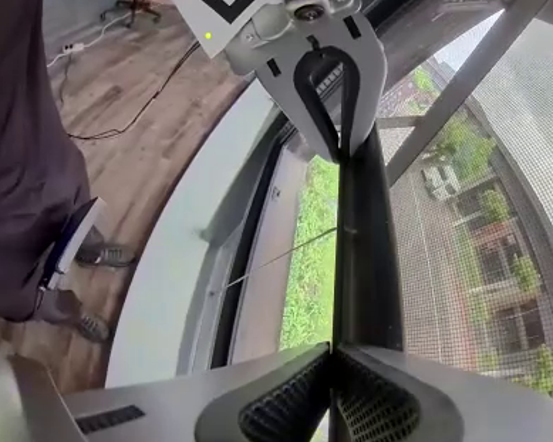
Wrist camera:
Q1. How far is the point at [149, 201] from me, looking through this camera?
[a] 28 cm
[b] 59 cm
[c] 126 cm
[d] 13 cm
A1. [c]

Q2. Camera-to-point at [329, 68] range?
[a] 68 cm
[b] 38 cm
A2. [b]

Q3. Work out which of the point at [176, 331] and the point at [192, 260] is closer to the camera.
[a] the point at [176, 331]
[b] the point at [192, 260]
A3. [a]

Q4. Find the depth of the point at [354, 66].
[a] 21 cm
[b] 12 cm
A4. [b]

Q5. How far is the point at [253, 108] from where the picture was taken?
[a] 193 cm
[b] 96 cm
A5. [a]

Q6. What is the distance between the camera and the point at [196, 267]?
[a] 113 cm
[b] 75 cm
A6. [a]

